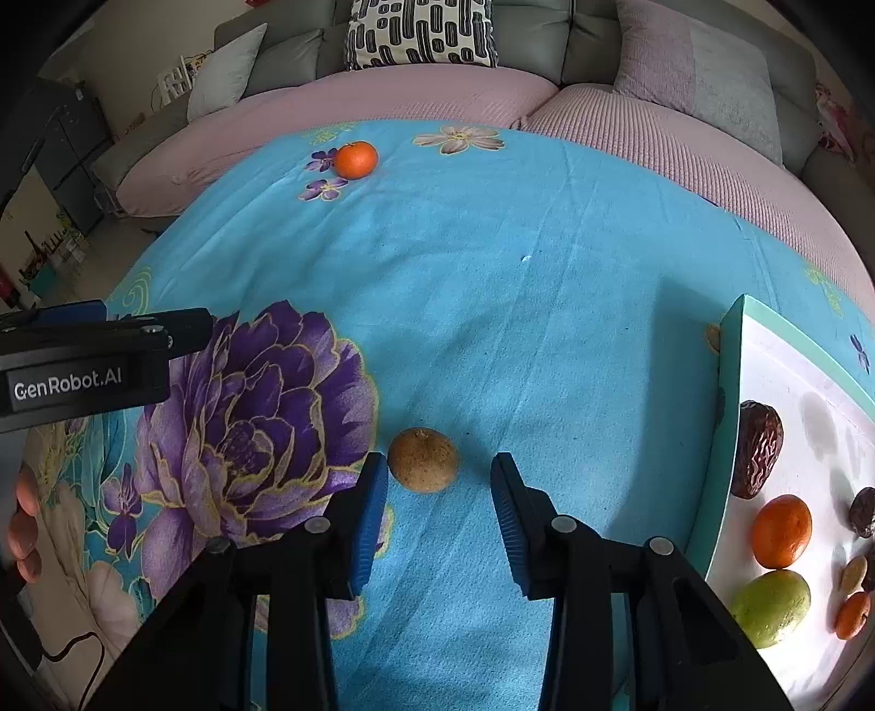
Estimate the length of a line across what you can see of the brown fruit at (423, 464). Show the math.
Physical size ≈ 2.5 cm
Endpoints: (423, 427), (423, 493)
Size in pixels = 493 - 427 = 66 px
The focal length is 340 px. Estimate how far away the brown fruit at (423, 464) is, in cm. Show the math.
Depth = focal length * physical size / size in pixels = 340 * 2.5 / 66 = 12.9 cm
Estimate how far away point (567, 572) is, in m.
0.061
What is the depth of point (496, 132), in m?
0.278
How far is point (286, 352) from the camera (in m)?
0.169
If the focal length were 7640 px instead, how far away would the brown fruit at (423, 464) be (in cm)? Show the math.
Depth = focal length * physical size / size in pixels = 7640 * 2.5 / 66 = 289.4 cm
